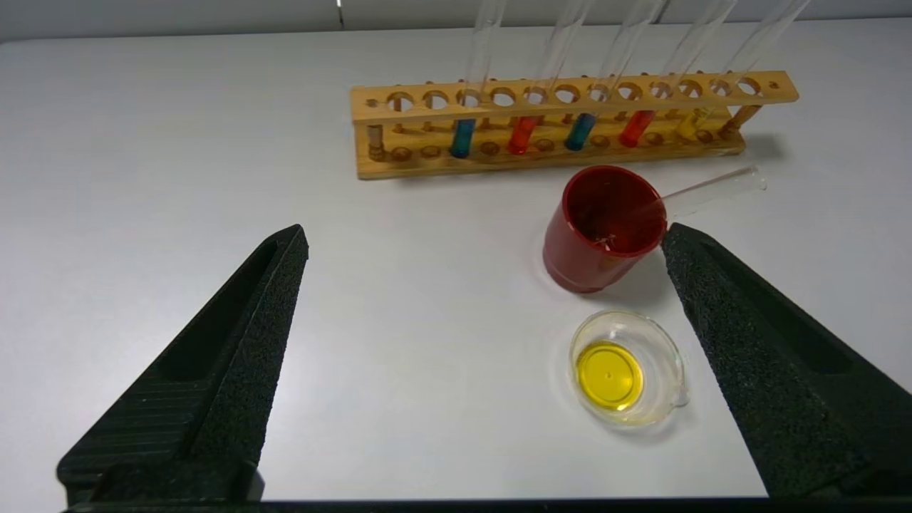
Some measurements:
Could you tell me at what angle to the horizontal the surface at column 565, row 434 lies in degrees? 0
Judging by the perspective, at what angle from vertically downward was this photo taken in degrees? 27
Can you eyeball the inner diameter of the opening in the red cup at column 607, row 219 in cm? 7.6
